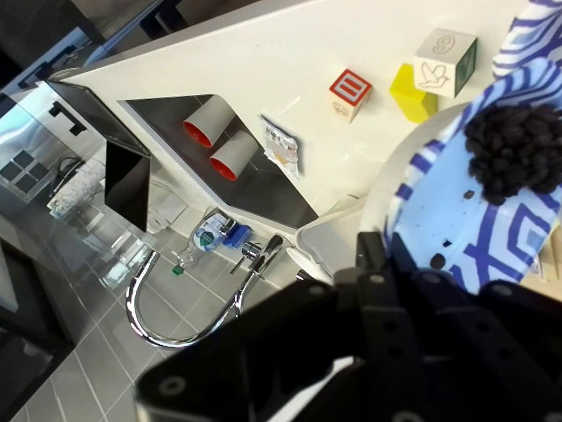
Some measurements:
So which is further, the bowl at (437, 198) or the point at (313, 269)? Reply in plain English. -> It's the point at (313, 269).
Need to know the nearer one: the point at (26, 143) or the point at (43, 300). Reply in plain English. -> I'd say the point at (43, 300).
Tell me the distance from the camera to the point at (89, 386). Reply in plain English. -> Approximately 1284 mm.
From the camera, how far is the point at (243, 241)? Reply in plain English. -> It's about 1157 mm away.
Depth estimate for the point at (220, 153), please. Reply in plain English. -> It's about 1106 mm away.
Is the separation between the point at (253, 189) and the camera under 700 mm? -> No.
